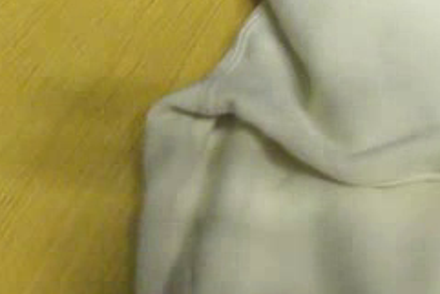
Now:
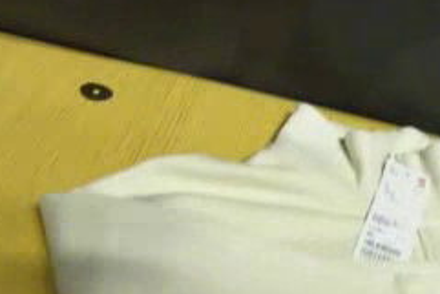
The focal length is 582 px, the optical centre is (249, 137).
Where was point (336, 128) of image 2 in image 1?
out of view
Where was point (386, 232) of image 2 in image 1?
out of view
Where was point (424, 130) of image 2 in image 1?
out of view
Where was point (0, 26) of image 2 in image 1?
out of view
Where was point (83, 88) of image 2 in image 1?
out of view
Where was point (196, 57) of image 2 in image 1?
out of view
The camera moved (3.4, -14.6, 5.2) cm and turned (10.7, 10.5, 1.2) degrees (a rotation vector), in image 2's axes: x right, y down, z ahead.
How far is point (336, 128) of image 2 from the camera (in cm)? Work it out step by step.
In image 1: out of view, so can't triangulate
Depth by eye: about 45.7 cm
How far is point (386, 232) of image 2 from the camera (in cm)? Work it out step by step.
In image 1: out of view, so can't triangulate
Depth by eye: about 38.1 cm
